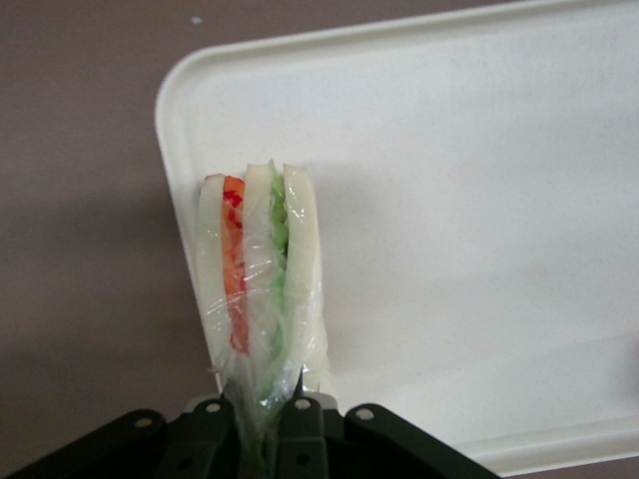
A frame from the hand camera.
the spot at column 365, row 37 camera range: 19.2 cm
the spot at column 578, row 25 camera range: 19.5 cm
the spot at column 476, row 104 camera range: 20.2 cm
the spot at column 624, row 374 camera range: 24.1 cm
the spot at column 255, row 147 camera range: 20.2 cm
